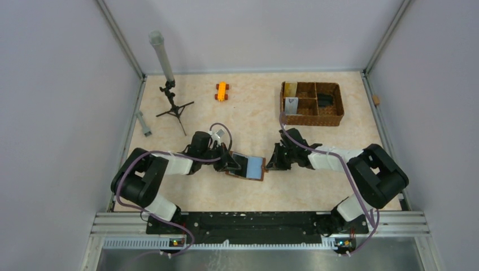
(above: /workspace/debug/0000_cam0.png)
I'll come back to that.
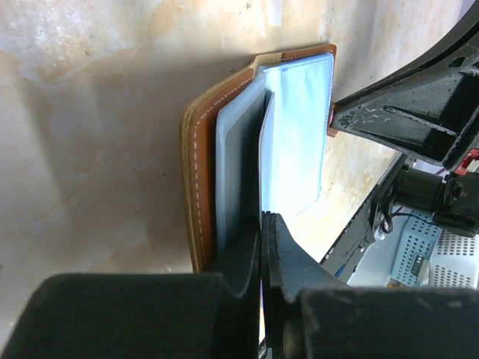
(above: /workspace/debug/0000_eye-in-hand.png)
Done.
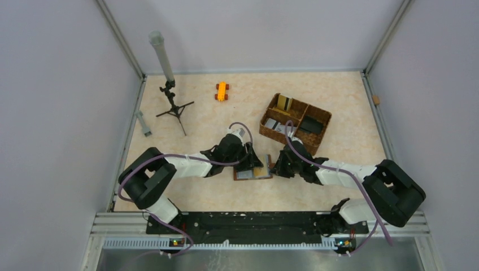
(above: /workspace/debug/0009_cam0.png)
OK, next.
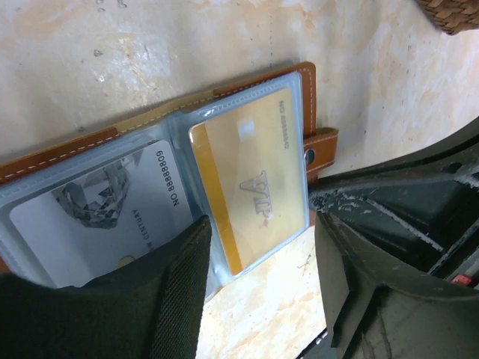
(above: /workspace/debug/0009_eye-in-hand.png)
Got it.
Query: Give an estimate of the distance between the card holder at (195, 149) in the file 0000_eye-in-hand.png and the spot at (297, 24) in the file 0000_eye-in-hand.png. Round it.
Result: ~10 centimetres
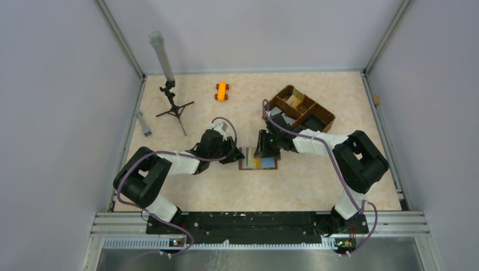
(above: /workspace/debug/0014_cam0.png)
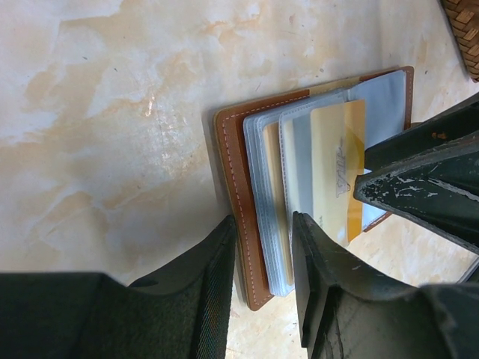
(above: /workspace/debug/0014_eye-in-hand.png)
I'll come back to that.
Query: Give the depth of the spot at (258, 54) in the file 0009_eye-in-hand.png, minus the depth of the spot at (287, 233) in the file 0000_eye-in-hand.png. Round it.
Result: 4 centimetres
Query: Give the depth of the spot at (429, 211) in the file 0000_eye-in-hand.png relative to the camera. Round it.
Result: ~45 centimetres
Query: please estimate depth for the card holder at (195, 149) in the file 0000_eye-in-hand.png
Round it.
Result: ~11 centimetres
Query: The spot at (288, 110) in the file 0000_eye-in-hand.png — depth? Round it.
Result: ~16 centimetres
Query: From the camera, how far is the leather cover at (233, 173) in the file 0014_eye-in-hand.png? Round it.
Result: ~14 centimetres
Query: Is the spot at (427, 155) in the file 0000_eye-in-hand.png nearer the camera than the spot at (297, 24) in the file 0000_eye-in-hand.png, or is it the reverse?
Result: the spot at (297, 24) in the file 0000_eye-in-hand.png
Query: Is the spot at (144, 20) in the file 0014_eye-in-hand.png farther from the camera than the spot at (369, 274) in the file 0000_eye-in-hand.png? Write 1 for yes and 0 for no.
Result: 0
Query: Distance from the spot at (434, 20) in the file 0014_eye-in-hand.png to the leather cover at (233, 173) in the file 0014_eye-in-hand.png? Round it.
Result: ~21 centimetres
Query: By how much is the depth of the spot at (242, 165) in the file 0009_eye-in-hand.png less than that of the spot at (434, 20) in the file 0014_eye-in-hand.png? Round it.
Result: 8 centimetres
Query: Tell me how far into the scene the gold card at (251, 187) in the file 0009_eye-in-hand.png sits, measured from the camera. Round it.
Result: ~15 centimetres
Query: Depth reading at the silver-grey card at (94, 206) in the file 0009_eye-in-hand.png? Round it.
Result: ~11 centimetres
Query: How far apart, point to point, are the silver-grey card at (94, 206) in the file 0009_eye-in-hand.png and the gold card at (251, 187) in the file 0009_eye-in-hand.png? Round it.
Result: ~7 centimetres
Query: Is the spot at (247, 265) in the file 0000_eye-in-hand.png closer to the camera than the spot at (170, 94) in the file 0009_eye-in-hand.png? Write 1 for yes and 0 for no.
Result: 1
